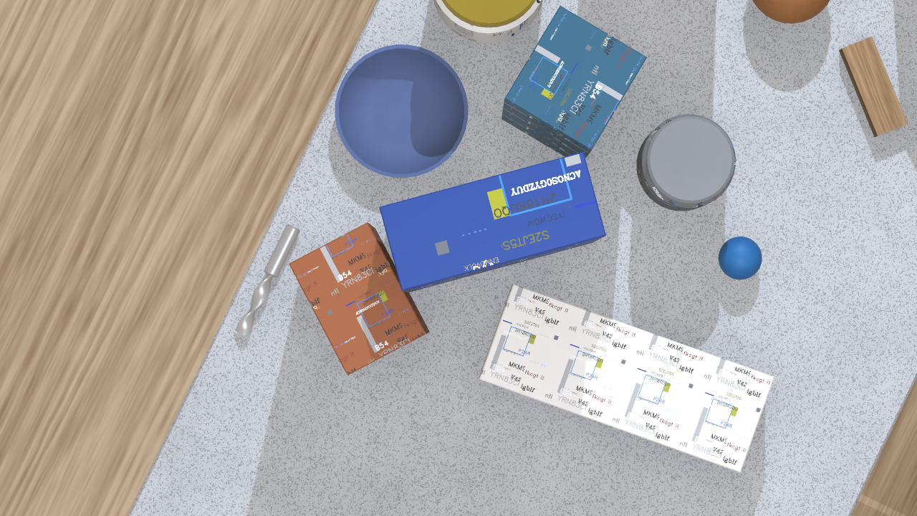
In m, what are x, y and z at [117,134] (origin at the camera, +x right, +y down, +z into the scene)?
(-0.354, -0.128, 2.893)

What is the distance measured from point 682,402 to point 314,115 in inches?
35.24

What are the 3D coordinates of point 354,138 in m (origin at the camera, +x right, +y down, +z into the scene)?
(-0.080, -0.092, 2.154)

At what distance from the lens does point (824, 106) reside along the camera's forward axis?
2166mm

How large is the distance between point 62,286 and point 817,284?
1.001m

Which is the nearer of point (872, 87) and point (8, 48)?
point (872, 87)

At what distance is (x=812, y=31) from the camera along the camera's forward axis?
7.111 ft

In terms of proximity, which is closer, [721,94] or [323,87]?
[721,94]

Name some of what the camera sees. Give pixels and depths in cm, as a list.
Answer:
- ball (740, 258): 213.1 cm

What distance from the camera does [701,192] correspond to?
2.068 meters

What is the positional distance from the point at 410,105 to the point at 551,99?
0.769 ft

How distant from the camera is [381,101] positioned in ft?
7.101

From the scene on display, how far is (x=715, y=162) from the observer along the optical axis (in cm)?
206.8

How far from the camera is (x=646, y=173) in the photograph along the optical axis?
2.086 m

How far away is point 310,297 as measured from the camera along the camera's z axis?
6.577 ft

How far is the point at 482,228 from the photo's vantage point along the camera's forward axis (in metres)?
1.942

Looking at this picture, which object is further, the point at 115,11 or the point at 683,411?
the point at 115,11

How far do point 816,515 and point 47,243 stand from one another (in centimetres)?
103.6
